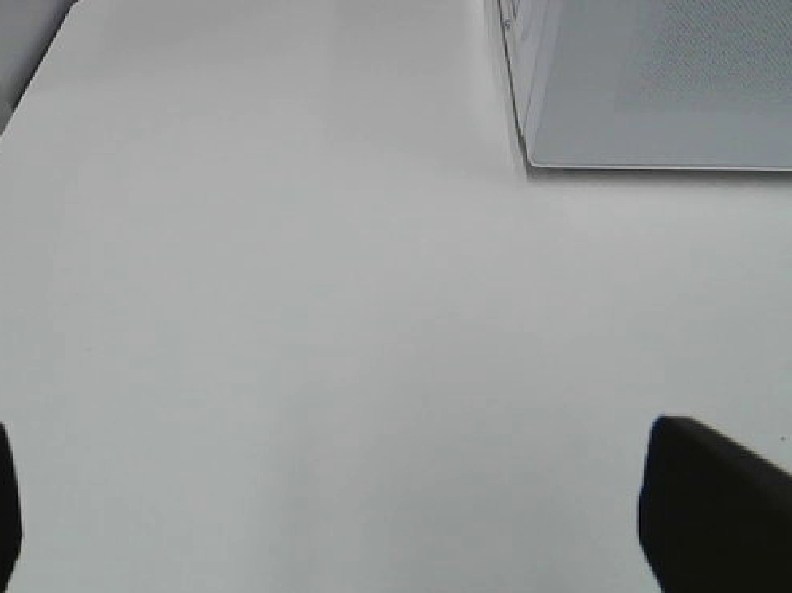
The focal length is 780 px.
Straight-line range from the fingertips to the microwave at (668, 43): 0.401 meters.
